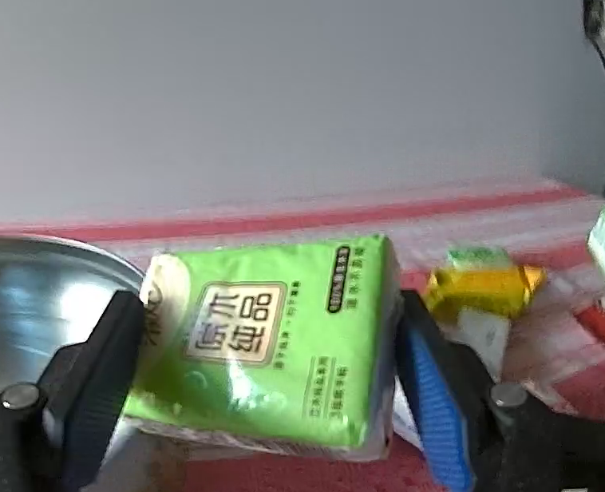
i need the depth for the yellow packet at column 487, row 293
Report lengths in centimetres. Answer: Maybe 27.6 cm.
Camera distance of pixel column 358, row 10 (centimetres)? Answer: Close to 52.0 cm.
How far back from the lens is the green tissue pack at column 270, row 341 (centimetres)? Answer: About 9.5 cm.
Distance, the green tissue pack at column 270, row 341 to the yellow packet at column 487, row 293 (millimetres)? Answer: roughly 215 mm
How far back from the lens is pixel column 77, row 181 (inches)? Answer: The depth is 19.4 in.
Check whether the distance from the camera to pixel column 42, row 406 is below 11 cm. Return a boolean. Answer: True
